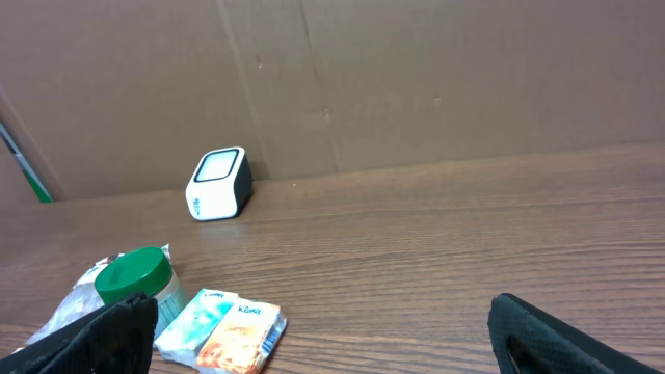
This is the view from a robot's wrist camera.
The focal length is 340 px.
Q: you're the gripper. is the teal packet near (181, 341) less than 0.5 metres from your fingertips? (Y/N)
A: Y
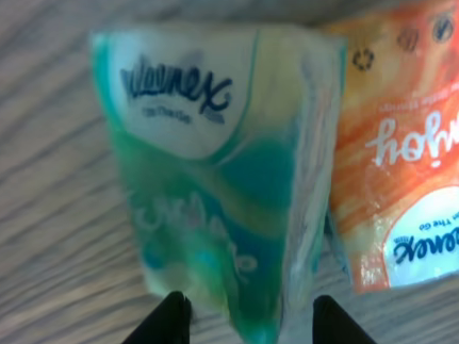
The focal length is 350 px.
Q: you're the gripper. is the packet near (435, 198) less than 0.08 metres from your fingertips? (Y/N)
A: Y
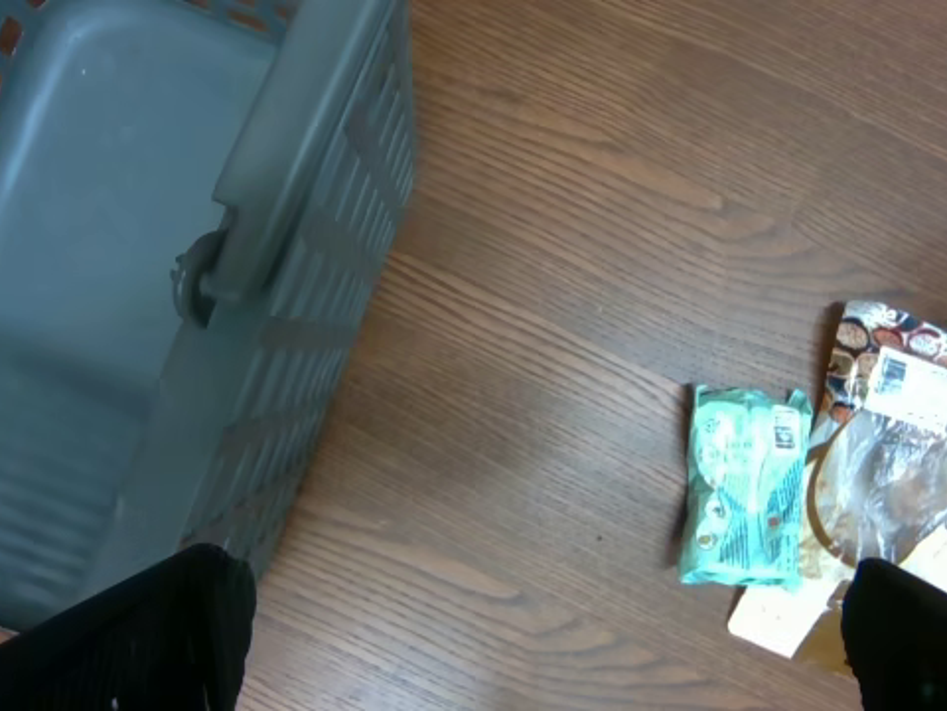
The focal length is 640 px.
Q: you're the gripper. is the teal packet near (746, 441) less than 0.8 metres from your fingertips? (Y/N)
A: Y
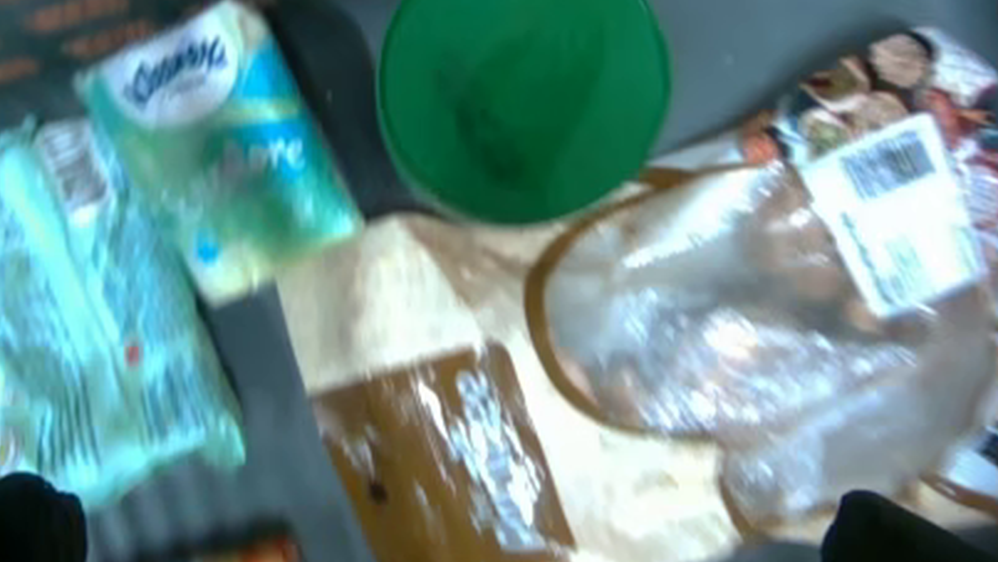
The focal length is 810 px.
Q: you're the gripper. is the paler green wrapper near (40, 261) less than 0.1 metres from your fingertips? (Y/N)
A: N
